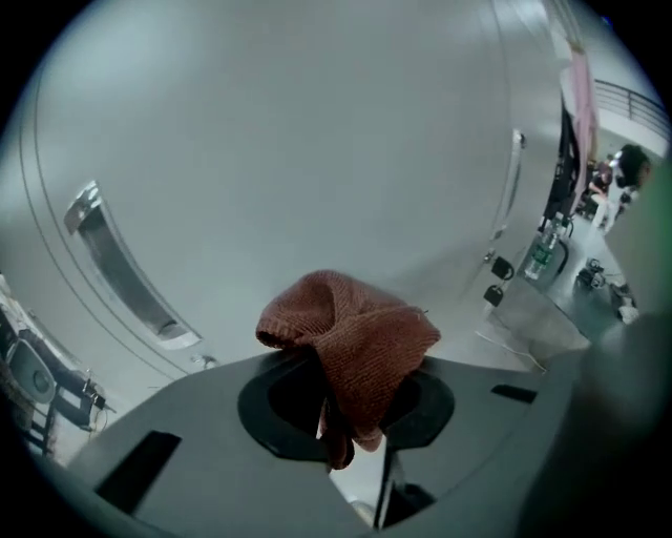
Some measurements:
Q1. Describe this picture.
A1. A fisheye view shows a gripper holding a reddish-brown cloth in front of a shiny metallic surface with handles, with a cluttered room at the edges.

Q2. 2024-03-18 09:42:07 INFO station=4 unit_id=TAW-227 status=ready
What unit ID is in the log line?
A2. TAW-227

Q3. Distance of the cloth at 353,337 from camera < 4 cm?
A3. no

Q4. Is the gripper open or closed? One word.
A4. Closed

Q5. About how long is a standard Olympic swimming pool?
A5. 50 metres

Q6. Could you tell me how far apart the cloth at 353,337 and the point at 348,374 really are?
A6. Looks like 2.1 cm.

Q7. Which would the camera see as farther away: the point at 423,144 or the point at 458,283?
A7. That would be the point at 458,283.

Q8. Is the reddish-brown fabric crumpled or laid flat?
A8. It is bunched up and crumpled.

